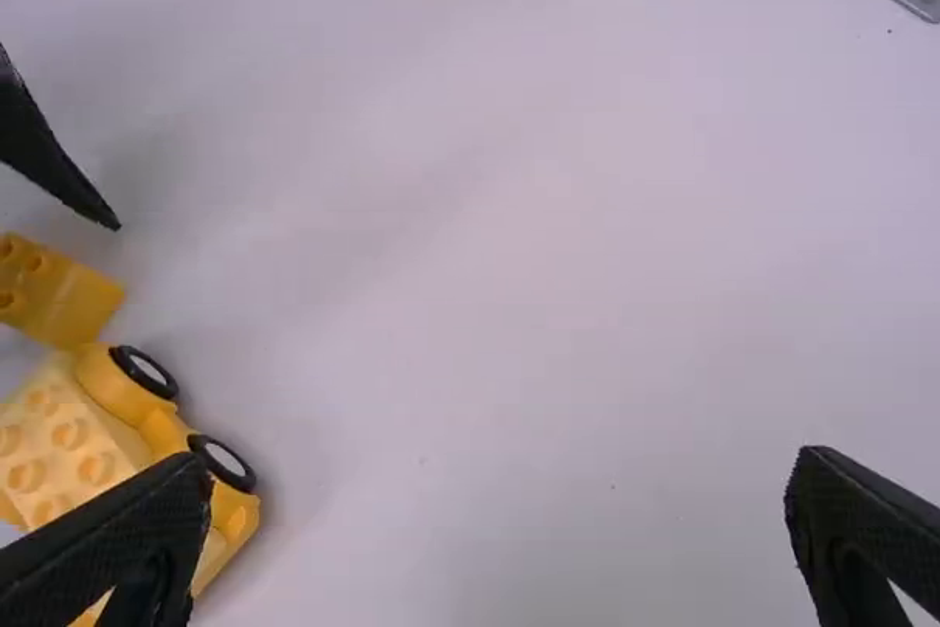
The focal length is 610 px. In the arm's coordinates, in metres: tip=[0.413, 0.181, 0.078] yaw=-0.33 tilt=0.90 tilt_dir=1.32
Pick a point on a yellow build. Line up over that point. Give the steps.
Yellow build: pixel (90, 418)
Where the gripper would land: (540, 518)
Gap right in the picture: about -0.137 m
Gap up in the picture: about 0.028 m
Picture right, in the arm's axes = (cos(yaw), sin(yaw)) = (cos(-0.33), sin(-0.33)) = (0.946, -0.324)
Picture up, in the arm's axes = (-sin(yaw), cos(yaw)) = (0.324, 0.946)
Move = gap right * picture right + gap up * picture up = -0.137 * (0.946, -0.324) + 0.028 * (0.324, 0.946) = (-0.121, 0.071) m
Target = tip + move = (0.413, 0.181) + (-0.121, 0.071) = (0.292, 0.252) m
Distance to move = sqrt((-0.121)^2 + 0.071^2) = 0.140 m
Lined up to begin with (within 0.02 m)? 0.140 >= 0.02, so no
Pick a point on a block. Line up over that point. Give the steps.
Block: pixel (56, 300)
Where the gripper would land: (540, 518)
Gap right in the picture: about -0.181 m
Gap up in the picture: about 0.078 m
Picture right, in the arm's axes = (cos(yaw), sin(yaw)) = (cos(-0.33), sin(-0.33)) = (0.946, -0.324)
Picture up, in the arm's axes = (-sin(yaw), cos(yaw)) = (0.324, 0.946)
Move = gap right * picture right + gap up * picture up = -0.181 * (0.946, -0.324) + 0.078 * (0.324, 0.946) = (-0.146, 0.132) m
Target = tip + move = (0.413, 0.181) + (-0.146, 0.132) = (0.267, 0.313) m
Distance to move = sqrt((-0.146)^2 + 0.132^2) = 0.197 m
Lined up to begin with (within 0.02 m)? 0.197 >= 0.02, so no
